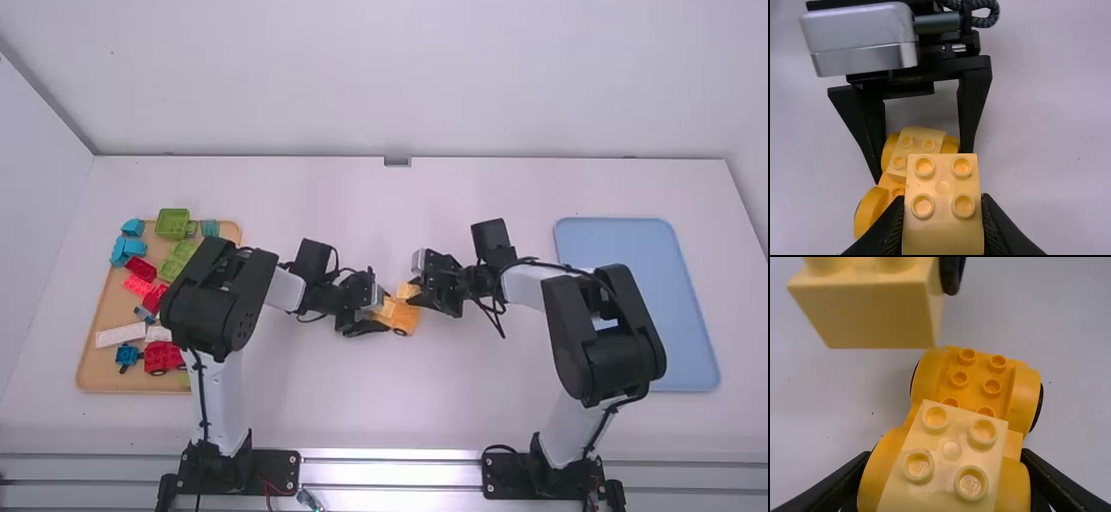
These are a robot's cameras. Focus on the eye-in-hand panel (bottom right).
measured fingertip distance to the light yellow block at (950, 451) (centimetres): 3
